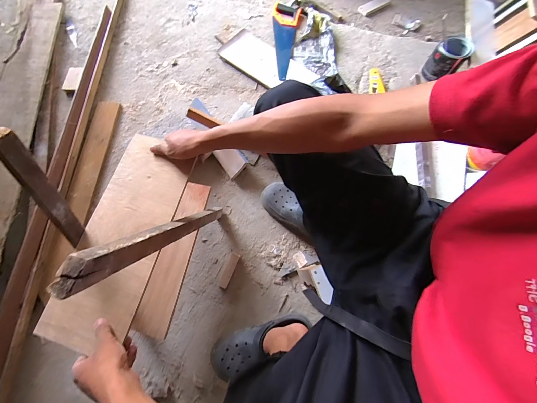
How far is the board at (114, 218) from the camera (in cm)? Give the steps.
Edge pixels: (157, 138), (55, 342)
Physical size ≈ 43.0 cm
Size in the image = sqrt((157 - 55)^2 + (342 - 138)^2) = 228 px
Focal length ≈ 250 px
Depth = focal length * physical size / size in the image = 250 * 43.0 / 228 = 47.1 cm
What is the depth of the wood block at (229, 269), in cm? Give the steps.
Edge pixels: (236, 253), (219, 288)
Physical size ≈ 11.6 cm
Size in the image = sqrt((236 - 219)^2 + (288 - 253)^2) = 39 px
Depth = focal length * physical size / size in the image = 250 * 11.6 / 39 = 74.4 cm
